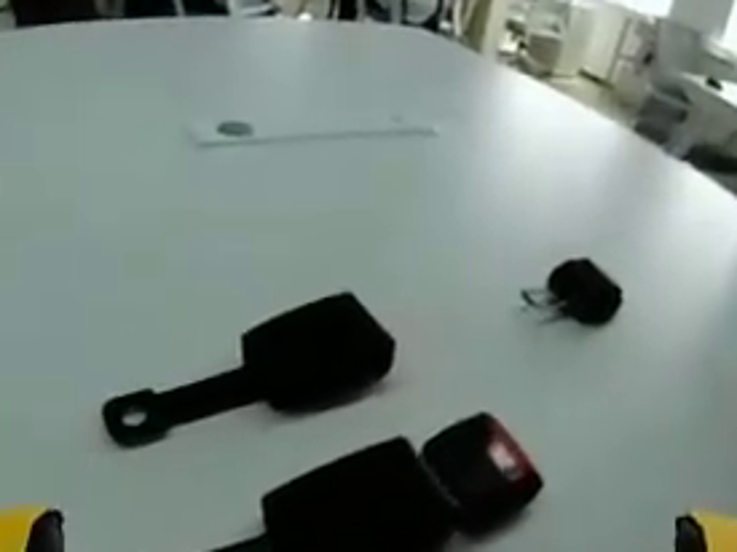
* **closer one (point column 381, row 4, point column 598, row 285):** Point column 598, row 285
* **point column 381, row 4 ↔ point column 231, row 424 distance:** 306.6 cm
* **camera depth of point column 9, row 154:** 45.3 cm
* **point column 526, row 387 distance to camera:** 34.4 cm
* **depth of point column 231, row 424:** 27.9 cm
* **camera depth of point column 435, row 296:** 40.3 cm
